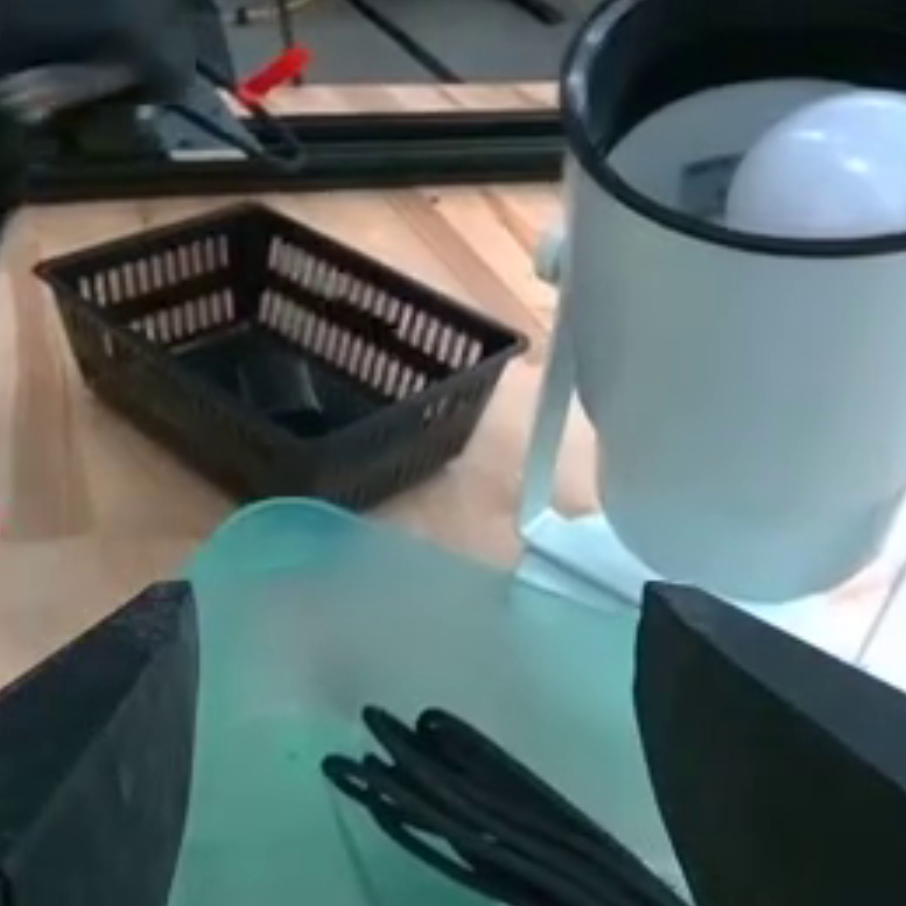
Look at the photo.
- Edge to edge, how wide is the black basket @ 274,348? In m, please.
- I'd put it at 0.166 meters.
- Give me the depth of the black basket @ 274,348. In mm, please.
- 483 millimeters or so.
